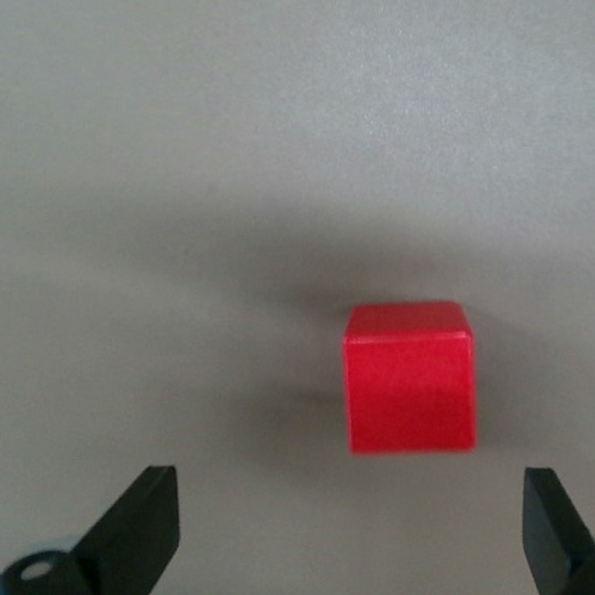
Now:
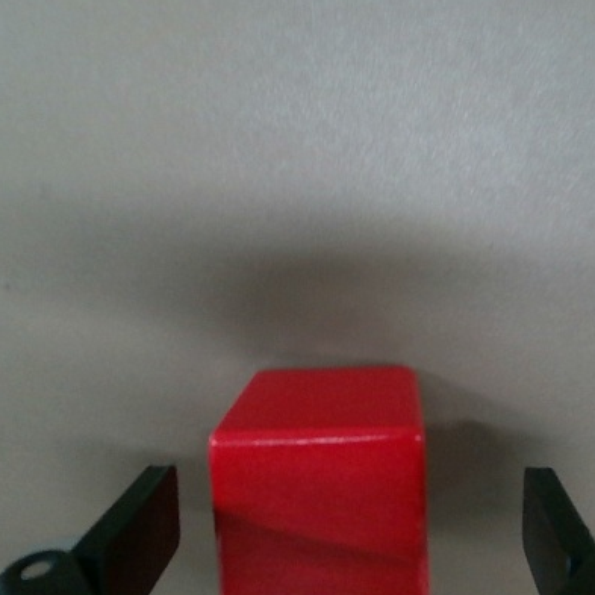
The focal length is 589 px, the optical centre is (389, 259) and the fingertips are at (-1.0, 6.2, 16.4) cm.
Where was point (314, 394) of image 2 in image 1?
[398, 318]
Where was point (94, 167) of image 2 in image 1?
[245, 169]
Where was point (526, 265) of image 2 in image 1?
[535, 233]
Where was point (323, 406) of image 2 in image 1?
[406, 323]
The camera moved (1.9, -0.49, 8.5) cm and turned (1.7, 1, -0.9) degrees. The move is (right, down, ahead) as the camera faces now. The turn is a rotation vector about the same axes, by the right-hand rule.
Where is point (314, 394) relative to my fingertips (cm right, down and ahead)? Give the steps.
Match in image 1: (398, 318)
Lens distortion: small
Without the rotation = (398, 318) rotated by (-1.7, -1, 0.9) degrees = (387, 336)
Shift in x = 387 - 314 = 73 px
Pixels from centre = 387 - 389 = -2 px
Depth = (focal length * move right - pixels from centre * move ahead) / shift = (589 * 1.9 - (-2) * 8.5) / 73 = (1119.1 - (-17)) / 73 = 1136.1 / 73 = 15.6 cm
Right of the camera = (x - centre x) * depth / focal length = (314 - 389) * 15.6 / 589 = -2.0 cm
Down from the camera = (y - centre y) * depth / focal length = (394 - 259) * 15.6 / 589 = 3.6 cm
Offset = (right, down, depth) - fingertips = (-2.0, 3.6, 15.6) - (-1.0, 6.2, 16.4) = (-1.0, -2.6, -0.8) cm
Would the fingertips close on that exact spot? no
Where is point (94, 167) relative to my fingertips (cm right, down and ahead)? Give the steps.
Match in image 1: (245, 169)
Lens distortion: small
Without the rotation = (245, 169) rotated by (-1.7, -1, 0.9) degrees = (236, 184)
Shift in x = 236 - 94 = 142 px
Pixels from centre = 236 - 389 = -153 px
Depth = (focal length * move right - pixels from centre * move ahead) / shift = (589 * 1.9 - (-153) * 8.5) / 142 = (1119.1 - (-1300.5)) / 142 = 2419.6 / 142 = 17.0 cm
Right of the camera = (x - centre x) * depth / focal length = (94 - 389) * 17.0 / 589 = -8.5 cm
Down from the camera = (y - centre y) * depth / focal length = (167 - 259) * 17.0 / 589 = -2.7 cm
Offset = (right, down, depth) - fingertips = (-8.5, -2.7, 17.0) - (-1.0, 6.2, 16.4) = (-7.5, -8.9, 0.6) cm
Would the fingertips close on that exact spot? no
